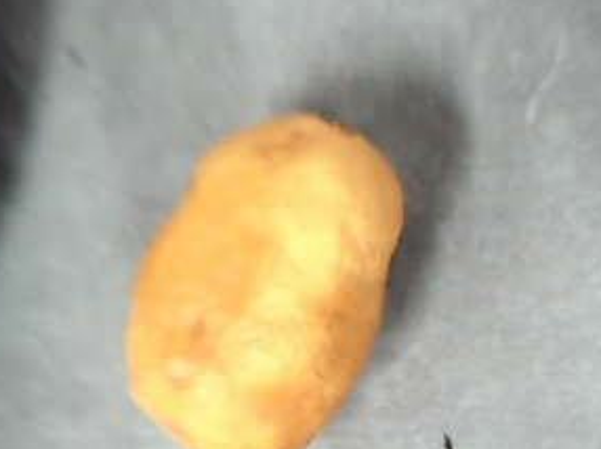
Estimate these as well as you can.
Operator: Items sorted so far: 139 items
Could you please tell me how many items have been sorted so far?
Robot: So far, 139 items have been sorted.
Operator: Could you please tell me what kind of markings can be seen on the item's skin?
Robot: Uneven darker brownish patches
Operator: If you measured straight from the spot at (461, 84) to the spot at (505, 382) with a ruler, what would you get? Tell me briefly.
Robot: 0.078 m or so.
Operator: I'd like to know the distance between the spot at (1, 133) and the potato at (263, 294). Tell me briefly.
Robot: I'd say 0.147 m.
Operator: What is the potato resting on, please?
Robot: A grey surface
Operator: Between the potato at (263, 294) and the spot at (461, 84), which is further from where the shot was taken? Tell me briefly.
Robot: The spot at (461, 84) is deeper.
Operator: Which is nearer in depth, the spot at (36, 162) or the spot at (543, 200)? Tell me briefly.
Robot: The nearer one is the spot at (543, 200).
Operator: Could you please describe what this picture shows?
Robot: A blurry close-up shows a single yellow-brown potato lying on a grey surface, with a dark shadow beside it.
